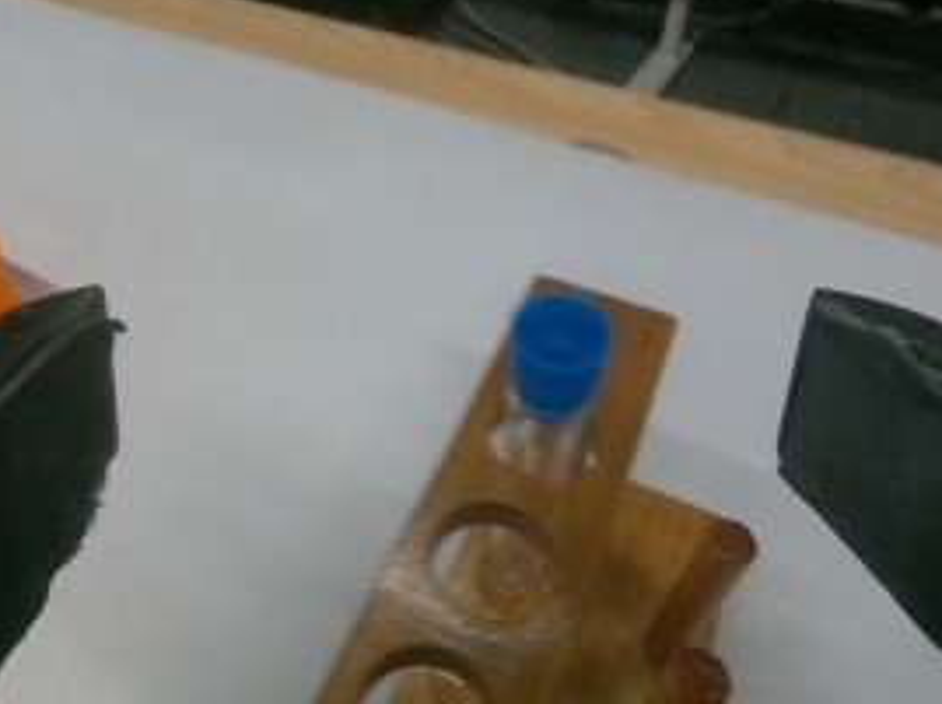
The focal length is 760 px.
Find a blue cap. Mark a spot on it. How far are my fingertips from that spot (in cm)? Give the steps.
Where the fingertips would meet: pixel (430, 327), depth ≈ 11.2 cm
Blue cap: pixel (558, 330), depth ≈ 12.3 cm
Forward = object depth - fingertip depth = 12.3 - 11.2 = 1.1 cm
Right of the fingertips ≈ 2.2 cm
Down from the fingertips ≈ 0.1 cm
Straight-line distance = sqrt(forward^2 + right^2 + down^2) = sqrt(1.1^2 + 2.2^2 + 0.1^2) = 2.5 cm
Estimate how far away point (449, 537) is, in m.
0.14
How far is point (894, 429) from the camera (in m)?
0.07
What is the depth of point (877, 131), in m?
1.46
